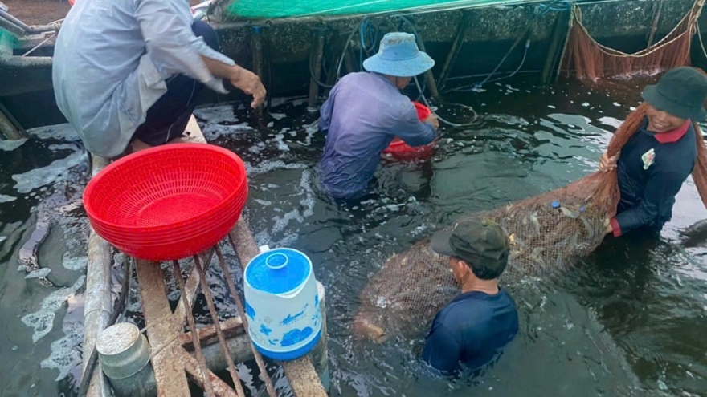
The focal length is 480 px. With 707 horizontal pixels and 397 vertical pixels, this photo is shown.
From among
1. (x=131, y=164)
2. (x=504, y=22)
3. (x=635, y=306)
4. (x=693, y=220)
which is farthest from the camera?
(x=504, y=22)

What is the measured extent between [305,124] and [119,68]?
139 inches

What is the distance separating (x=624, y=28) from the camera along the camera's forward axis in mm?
8633

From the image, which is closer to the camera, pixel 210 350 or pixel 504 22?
pixel 210 350

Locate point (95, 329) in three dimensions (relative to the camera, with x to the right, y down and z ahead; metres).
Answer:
(-1.57, 0.80, 2.90)

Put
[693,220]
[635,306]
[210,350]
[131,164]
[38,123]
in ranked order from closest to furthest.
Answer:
[210,350], [131,164], [635,306], [693,220], [38,123]

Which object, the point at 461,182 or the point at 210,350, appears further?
the point at 461,182

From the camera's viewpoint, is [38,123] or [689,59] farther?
[689,59]

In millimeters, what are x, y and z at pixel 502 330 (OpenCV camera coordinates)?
(994, 879, 3188)

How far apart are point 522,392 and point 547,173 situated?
127 inches

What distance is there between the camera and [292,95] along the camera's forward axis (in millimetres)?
7883

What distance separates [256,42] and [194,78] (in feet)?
11.4

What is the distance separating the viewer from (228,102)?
755cm

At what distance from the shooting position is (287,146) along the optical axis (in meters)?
6.49

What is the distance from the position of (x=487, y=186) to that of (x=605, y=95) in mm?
3696

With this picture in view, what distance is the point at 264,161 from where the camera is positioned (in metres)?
6.14

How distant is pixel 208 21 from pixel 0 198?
12.2 feet

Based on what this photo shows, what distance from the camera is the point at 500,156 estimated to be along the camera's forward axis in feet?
20.7

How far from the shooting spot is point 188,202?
3568 mm

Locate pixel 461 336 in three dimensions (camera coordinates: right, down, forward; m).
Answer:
(0.69, 0.88, 3.03)

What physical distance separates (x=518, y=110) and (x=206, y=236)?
597cm

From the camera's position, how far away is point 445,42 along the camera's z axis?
8.12 meters

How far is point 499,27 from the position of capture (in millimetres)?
8156
